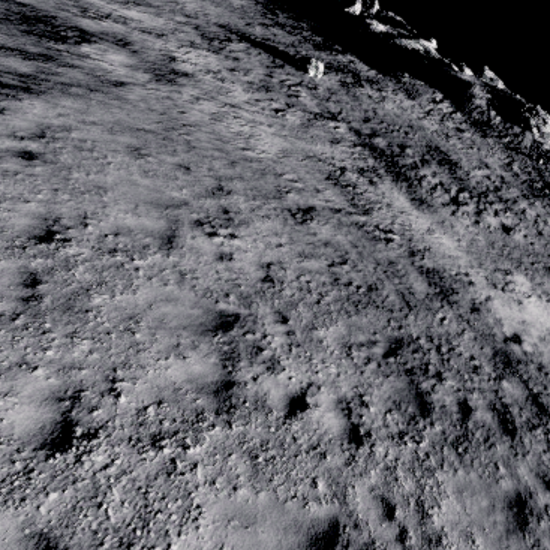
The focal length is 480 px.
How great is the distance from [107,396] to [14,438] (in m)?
1.12

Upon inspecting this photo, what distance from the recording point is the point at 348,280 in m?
12.0

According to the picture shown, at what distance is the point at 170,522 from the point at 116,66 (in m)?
17.9

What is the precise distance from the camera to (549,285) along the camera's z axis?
20959 mm

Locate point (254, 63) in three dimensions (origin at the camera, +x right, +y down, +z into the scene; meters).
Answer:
(-1.07, -12.71, 32.34)

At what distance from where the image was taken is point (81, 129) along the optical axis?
1258cm

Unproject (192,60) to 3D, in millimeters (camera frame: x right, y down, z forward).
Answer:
(-3915, -10403, 26475)

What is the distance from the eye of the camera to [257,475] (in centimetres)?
560

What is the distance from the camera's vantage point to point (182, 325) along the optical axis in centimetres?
761

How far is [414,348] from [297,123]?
1740cm

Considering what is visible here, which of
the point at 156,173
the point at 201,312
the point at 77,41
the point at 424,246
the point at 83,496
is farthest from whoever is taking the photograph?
the point at 77,41

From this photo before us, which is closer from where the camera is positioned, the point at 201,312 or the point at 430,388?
the point at 201,312

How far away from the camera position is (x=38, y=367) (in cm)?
574

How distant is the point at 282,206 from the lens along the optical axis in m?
14.4

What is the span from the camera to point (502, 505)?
23.2 ft

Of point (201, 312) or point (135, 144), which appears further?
point (135, 144)

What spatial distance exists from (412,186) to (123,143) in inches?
630

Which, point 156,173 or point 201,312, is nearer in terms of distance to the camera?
point 201,312

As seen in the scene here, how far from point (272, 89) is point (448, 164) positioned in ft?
39.1

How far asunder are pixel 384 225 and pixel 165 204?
893cm

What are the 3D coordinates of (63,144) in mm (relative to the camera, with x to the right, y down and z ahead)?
(-4478, -2688, 11431)

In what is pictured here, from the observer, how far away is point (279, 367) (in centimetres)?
774

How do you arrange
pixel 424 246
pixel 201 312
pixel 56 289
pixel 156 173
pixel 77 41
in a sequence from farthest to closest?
pixel 77 41 > pixel 424 246 > pixel 156 173 > pixel 201 312 > pixel 56 289
